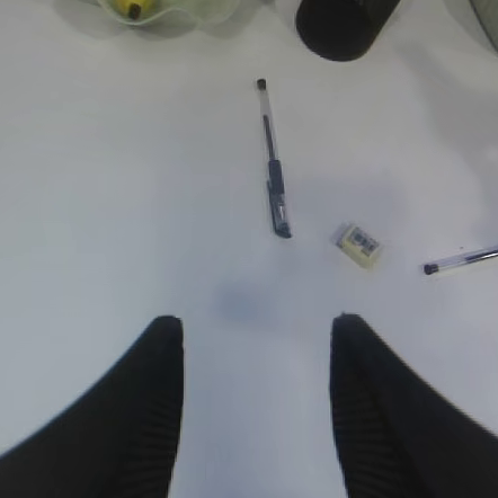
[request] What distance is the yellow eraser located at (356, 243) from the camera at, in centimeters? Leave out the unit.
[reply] 44.1
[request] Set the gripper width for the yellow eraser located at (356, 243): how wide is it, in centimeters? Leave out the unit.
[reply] 3.2
